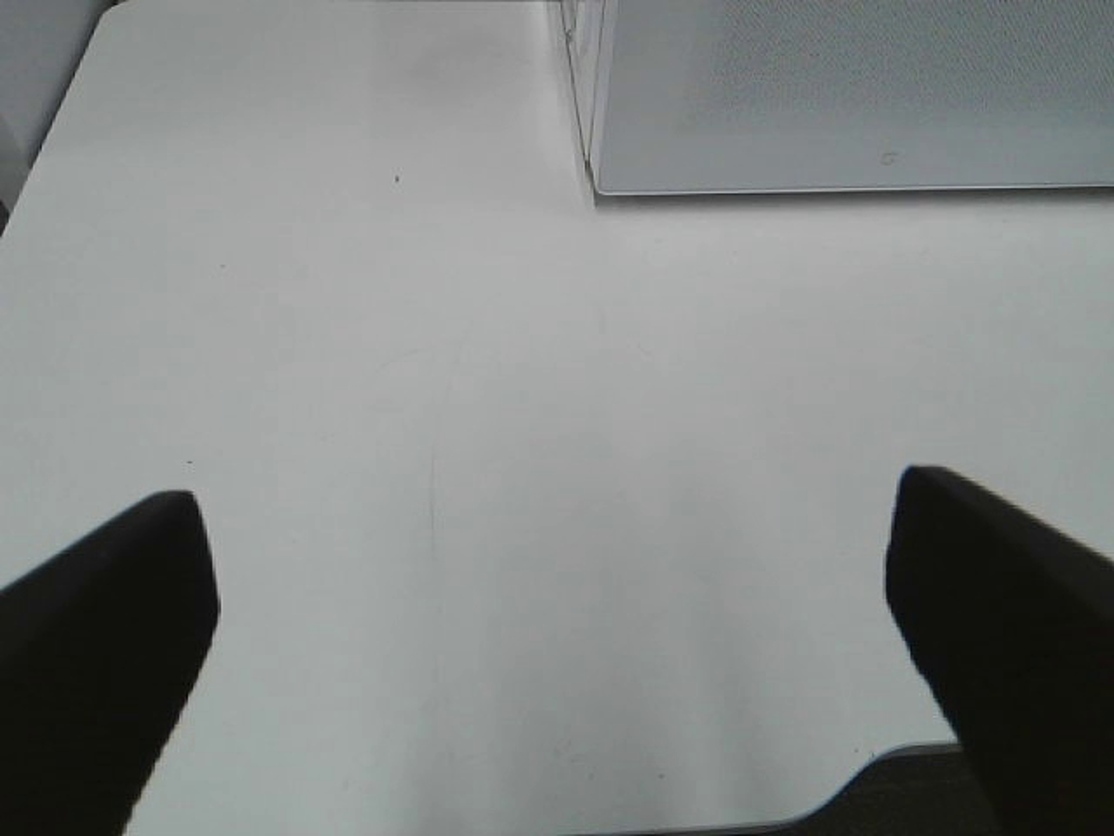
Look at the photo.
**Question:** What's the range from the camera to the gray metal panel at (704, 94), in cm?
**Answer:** From the viewpoint of this photo, the gray metal panel at (704, 94) is 46.7 centimeters away.

